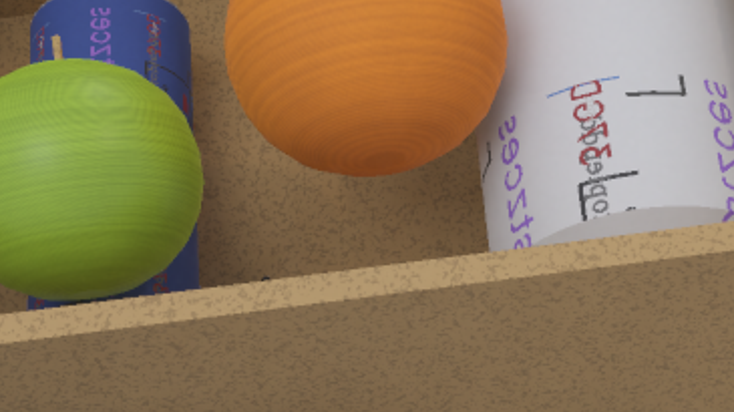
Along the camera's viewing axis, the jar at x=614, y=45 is 54.8 centimeters out.
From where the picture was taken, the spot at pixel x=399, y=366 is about 52.4 centimeters away.
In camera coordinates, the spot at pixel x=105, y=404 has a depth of 53.2 centimeters.
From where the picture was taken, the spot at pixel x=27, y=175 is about 51.4 centimeters away.
